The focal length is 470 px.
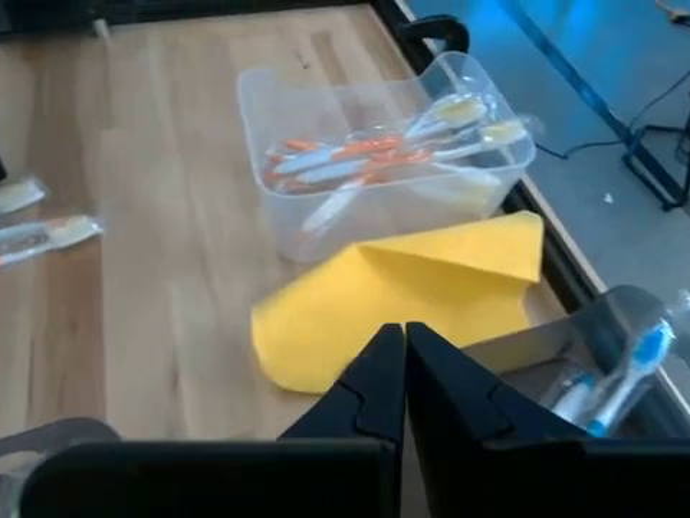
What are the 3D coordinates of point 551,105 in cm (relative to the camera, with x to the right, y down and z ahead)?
(90.8, -67.3, 199.8)

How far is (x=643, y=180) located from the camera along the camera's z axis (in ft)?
5.648

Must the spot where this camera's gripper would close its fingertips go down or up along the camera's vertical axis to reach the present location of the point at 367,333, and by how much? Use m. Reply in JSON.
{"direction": "down", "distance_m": 0.031}

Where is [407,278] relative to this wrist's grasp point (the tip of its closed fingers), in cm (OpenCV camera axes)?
(2.9, -0.5, 21.7)

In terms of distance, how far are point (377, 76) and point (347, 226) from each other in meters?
0.219

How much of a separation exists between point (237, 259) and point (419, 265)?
5.32 inches

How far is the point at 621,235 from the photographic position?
156.9 centimetres

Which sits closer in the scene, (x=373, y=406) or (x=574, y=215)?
(x=373, y=406)

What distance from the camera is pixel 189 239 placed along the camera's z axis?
1.186 ft

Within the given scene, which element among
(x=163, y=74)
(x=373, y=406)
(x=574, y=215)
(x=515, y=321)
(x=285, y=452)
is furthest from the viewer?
(x=574, y=215)

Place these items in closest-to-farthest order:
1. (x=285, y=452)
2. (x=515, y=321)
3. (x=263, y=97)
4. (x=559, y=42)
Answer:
(x=285, y=452) → (x=515, y=321) → (x=263, y=97) → (x=559, y=42)

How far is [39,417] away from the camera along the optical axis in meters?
0.280

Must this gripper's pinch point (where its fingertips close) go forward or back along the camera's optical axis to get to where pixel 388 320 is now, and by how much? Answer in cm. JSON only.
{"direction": "forward", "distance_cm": 21.1}

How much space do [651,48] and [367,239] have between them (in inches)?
110.21

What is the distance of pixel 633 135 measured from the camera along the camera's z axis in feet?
6.140

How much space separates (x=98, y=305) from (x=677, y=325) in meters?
0.355

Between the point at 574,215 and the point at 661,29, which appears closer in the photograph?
the point at 574,215

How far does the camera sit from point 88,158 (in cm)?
40.4

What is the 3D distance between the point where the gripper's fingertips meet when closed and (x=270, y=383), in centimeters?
21.0

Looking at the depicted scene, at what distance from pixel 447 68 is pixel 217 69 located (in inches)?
9.55

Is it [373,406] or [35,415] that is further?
[35,415]

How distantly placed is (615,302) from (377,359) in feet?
0.772

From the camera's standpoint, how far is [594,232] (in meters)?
1.570

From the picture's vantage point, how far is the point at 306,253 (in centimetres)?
35.2

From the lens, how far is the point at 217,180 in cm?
39.8

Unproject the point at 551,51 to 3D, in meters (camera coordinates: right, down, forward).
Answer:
(1.037, -1.044, 2.279)

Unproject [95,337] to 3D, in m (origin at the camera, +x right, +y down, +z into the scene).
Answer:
(-0.163, 0.051, 0.311)
